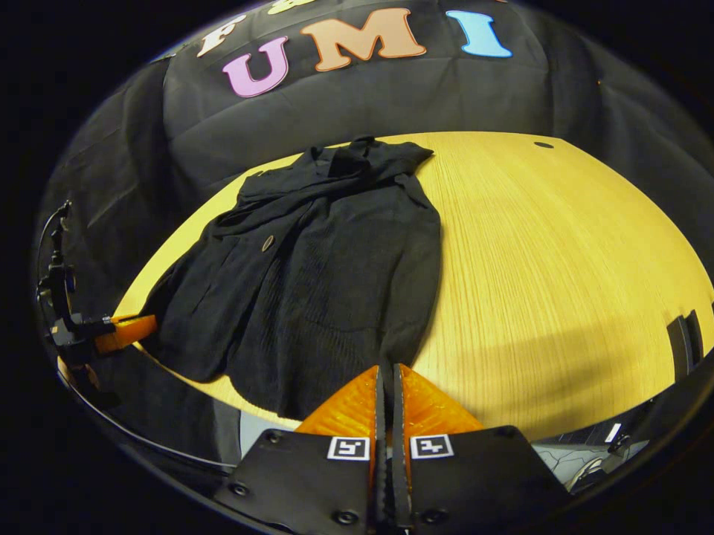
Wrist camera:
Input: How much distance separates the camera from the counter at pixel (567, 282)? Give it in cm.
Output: 16.1 centimeters
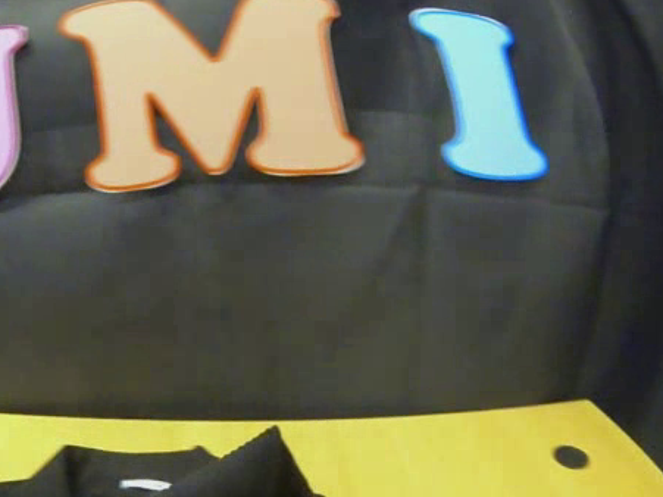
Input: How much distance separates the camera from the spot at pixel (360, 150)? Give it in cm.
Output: 66.2 centimeters
